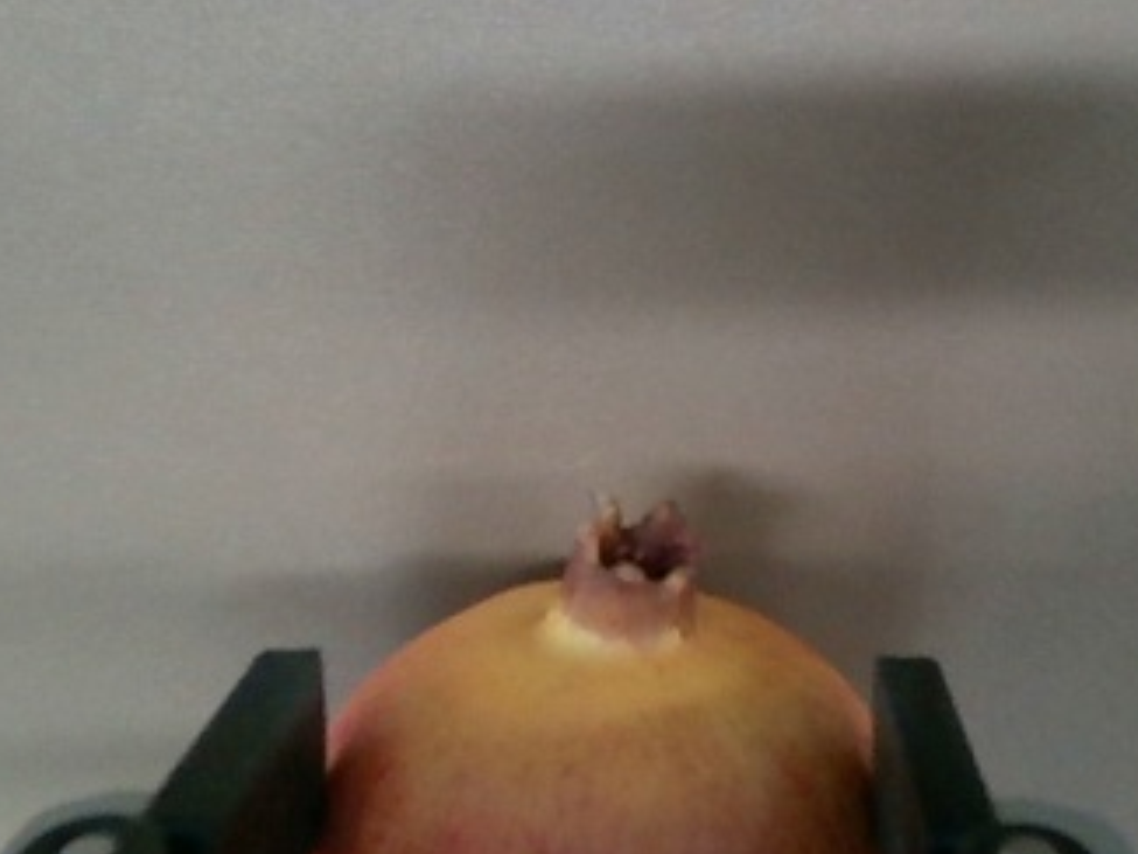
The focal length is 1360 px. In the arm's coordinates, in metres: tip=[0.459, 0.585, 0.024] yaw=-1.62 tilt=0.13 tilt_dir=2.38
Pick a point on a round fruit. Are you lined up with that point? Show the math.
Round fruit: pixel (593, 831)
Going straight down, the gripper lands at: (606, 718)
Gap right in the image ≈ 0.003 m
Gap up in the image ≈ 0.003 m
Image right, in the arm's axes = (cos(yaw), sin(yaw)) = (cos(-1.62), sin(-1.62)) = (-0.049, -0.999)
Image up, in the arm's axes = (-sin(yaw), cos(yaw)) = (0.999, -0.049)
Move = gap right * image right + gap up * image up = 0.003 * (-0.049, -0.999) + 0.003 * (0.999, -0.049) = (0.003, -0.003) m
Goal = tip + move = (0.459, 0.585) + (0.003, -0.003) = (0.462, 0.582) m
Length of the move = sqrt(0.003^2 + (-0.003)^2) = 0.004 m
Lined up (within 0.02 m)? 0.004 < 0.02, so yes
